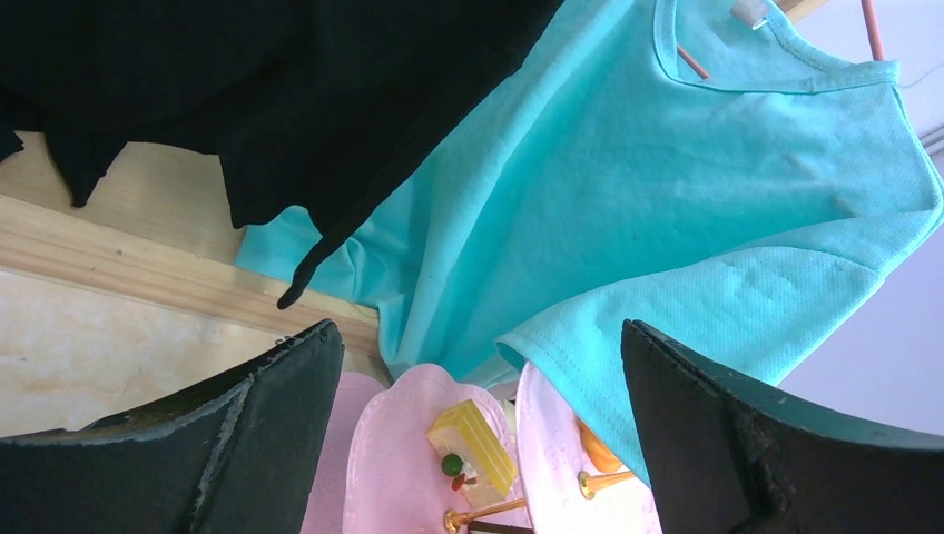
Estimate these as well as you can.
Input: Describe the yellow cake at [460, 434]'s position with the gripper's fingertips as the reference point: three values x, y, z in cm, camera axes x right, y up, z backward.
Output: (-1.3, -9.2, -17.1)
